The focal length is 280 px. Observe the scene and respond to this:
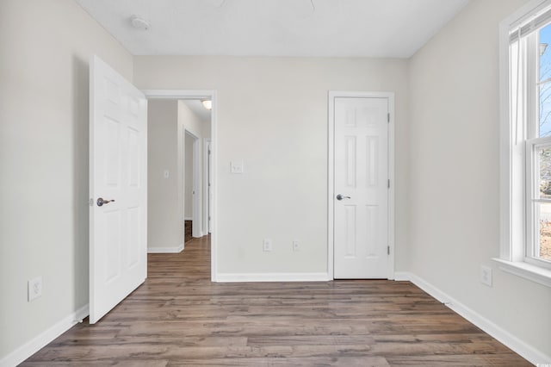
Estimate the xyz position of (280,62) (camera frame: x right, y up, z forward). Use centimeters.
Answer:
(5, 130, 304)

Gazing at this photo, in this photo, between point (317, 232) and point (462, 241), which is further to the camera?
point (317, 232)

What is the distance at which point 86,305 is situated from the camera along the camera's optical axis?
2.23 metres

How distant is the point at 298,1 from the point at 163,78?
5.42 feet

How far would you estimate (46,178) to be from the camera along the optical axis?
1842 mm

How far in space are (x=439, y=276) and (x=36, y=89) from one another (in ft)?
11.1

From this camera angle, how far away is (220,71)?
3.03m

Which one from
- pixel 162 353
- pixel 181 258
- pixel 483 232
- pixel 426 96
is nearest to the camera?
pixel 162 353

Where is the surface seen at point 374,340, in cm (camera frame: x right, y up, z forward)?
(65, -103, 187)

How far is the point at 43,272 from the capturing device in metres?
1.82

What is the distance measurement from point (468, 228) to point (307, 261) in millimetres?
1510

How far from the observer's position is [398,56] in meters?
3.04

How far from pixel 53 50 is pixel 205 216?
4170 millimetres

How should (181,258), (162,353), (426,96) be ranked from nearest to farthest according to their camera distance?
(162,353) < (426,96) < (181,258)

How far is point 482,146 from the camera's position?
203 cm

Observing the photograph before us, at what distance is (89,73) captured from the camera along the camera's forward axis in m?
2.29

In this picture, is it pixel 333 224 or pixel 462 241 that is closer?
pixel 462 241

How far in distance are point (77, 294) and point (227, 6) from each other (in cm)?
248

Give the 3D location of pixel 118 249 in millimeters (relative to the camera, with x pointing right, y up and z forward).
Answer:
(-1344, -563, 2430)

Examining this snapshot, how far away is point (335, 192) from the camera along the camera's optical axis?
3.05 m

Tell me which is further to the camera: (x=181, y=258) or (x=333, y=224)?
(x=181, y=258)

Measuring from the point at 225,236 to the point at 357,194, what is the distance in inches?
58.3

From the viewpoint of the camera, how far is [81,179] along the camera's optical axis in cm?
220
